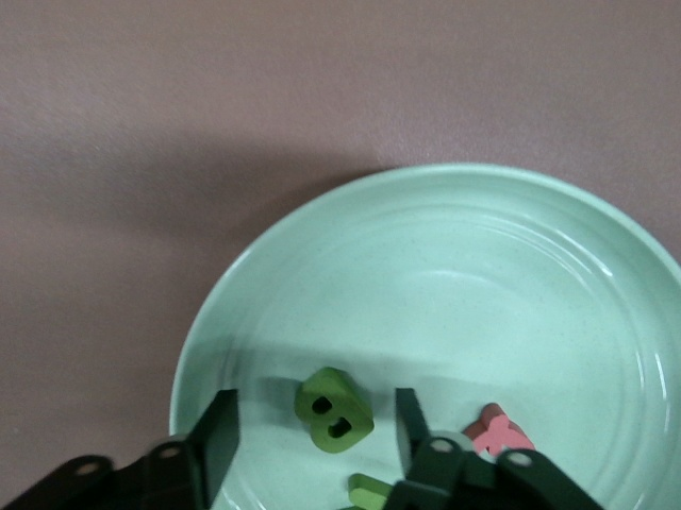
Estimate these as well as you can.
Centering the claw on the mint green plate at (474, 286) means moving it 6.1 centimeters to the right and 4.9 centimeters up.
